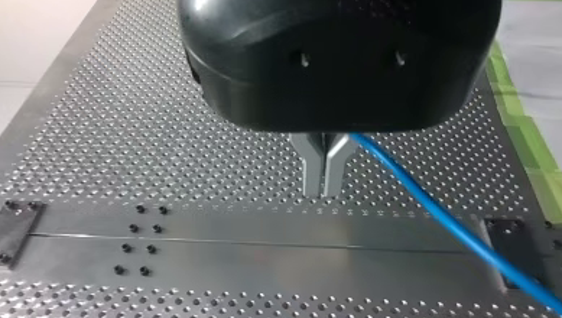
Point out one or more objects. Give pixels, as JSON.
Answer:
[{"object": "cable", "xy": [439, 213]}]

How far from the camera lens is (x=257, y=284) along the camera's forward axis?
504mm

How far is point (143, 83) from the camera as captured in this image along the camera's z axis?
78.1cm

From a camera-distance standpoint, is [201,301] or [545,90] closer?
[201,301]

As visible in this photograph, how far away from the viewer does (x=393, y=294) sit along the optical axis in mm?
492

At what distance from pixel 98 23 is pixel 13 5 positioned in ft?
3.21

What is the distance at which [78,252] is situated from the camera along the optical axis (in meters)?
0.54

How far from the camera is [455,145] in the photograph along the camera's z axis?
66.3 centimetres

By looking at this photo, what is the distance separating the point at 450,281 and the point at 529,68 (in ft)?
1.67

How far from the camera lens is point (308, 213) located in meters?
0.58

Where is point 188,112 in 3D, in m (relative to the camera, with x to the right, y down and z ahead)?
(-0.151, -0.077, 0.725)

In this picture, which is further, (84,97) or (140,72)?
(140,72)

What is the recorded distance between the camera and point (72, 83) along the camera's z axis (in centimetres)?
78.2

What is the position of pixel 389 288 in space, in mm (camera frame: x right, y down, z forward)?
(124, 148, 497)

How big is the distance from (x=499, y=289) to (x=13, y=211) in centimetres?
60.6

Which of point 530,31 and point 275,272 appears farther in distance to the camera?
point 530,31

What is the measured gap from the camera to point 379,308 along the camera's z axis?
482 mm

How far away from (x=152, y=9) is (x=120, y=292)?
0.68 meters
